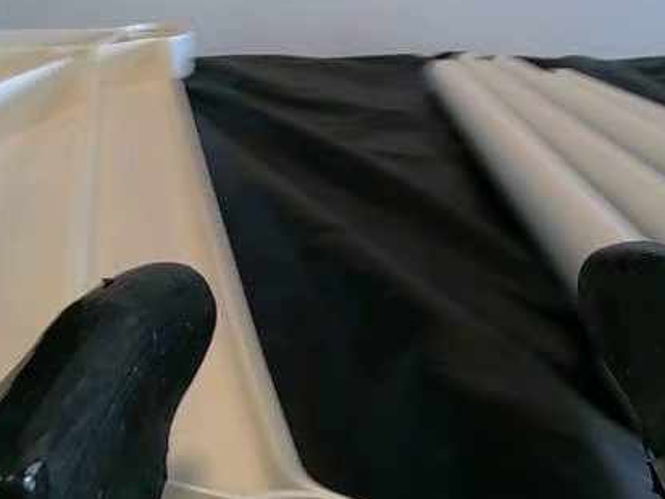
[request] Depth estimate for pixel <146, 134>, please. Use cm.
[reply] Estimated at 34.9 cm.
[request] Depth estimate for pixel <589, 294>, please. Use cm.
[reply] Estimated at 9.8 cm.
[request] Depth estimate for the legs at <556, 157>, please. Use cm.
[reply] Estimated at 34.5 cm.
